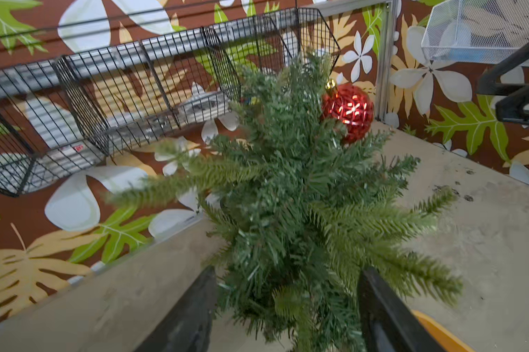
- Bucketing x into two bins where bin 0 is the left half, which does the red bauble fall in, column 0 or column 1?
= column 1
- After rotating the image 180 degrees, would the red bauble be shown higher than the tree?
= no
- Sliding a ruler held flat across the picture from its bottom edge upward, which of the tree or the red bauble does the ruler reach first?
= the tree
